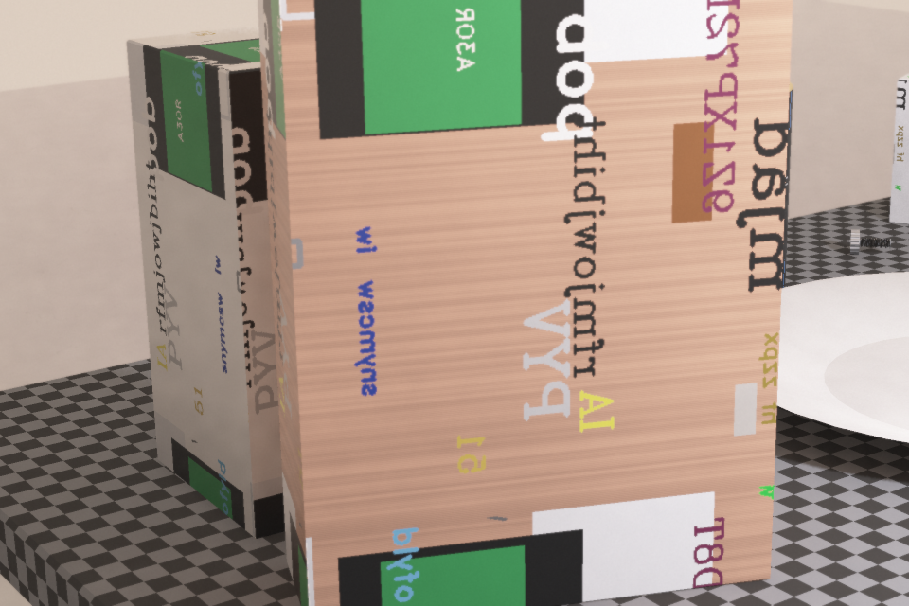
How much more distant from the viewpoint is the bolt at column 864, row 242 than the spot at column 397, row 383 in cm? roughly 43.8 cm
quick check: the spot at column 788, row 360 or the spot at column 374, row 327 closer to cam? the spot at column 374, row 327
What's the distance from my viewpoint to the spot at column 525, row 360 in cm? roughly 56.0 cm
